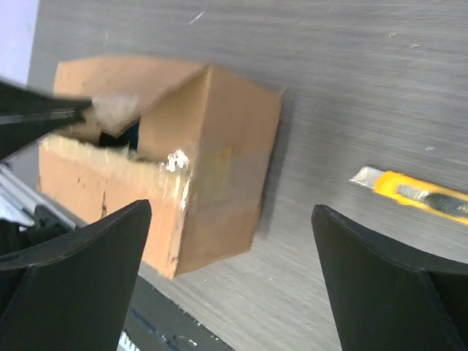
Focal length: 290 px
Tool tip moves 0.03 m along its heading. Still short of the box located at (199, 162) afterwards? Yep
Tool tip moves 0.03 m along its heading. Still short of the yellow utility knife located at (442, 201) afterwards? Yep
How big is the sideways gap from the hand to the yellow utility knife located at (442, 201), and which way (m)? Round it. Right: 0.18 m
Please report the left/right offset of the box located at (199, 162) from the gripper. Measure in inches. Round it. Left: 1 in
